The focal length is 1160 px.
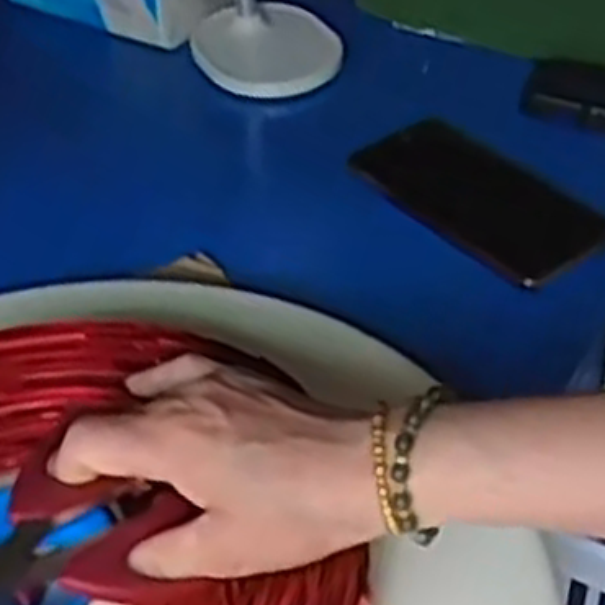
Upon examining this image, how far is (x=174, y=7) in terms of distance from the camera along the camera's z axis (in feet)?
2.838

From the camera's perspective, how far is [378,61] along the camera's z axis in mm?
844

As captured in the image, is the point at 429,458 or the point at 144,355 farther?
the point at 144,355

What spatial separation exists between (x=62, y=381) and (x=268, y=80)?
14.53 inches

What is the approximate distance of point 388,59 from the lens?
842 mm

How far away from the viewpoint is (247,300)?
612 millimetres

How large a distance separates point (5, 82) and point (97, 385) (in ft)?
1.904

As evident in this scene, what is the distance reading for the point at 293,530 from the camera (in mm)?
401

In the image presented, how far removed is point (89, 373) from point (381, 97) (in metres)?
0.374

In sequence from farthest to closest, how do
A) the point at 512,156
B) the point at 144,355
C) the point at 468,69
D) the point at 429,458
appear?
the point at 468,69, the point at 512,156, the point at 144,355, the point at 429,458

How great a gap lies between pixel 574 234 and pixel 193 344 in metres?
0.273

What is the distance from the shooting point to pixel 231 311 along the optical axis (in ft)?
1.976

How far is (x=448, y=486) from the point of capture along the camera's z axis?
393mm

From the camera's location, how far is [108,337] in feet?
1.770

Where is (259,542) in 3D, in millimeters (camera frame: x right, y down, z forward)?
(-15, 83, 405)

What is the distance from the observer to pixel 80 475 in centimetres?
42.9

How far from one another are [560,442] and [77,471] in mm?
173

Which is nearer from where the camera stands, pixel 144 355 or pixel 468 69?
pixel 144 355

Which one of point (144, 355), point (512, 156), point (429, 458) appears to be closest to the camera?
point (429, 458)

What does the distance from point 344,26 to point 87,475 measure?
53.2 centimetres

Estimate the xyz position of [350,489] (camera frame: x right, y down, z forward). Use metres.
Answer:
(0.017, 0.064, 0.399)

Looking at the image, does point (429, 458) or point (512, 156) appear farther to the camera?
point (512, 156)

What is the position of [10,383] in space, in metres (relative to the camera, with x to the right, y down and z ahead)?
(-0.127, 0.035, 0.523)
